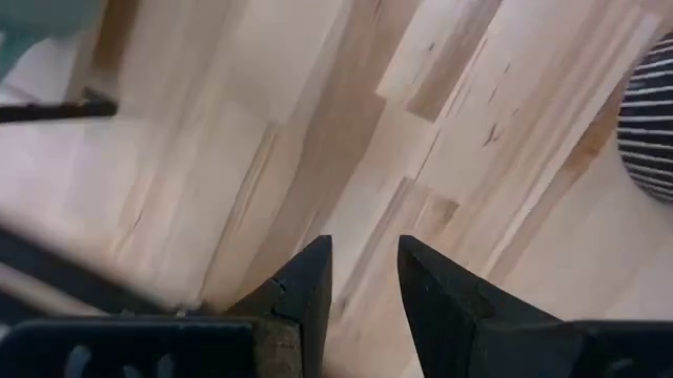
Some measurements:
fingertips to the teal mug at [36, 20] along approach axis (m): 0.084
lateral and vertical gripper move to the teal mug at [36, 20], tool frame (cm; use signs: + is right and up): -15.6, 7.8
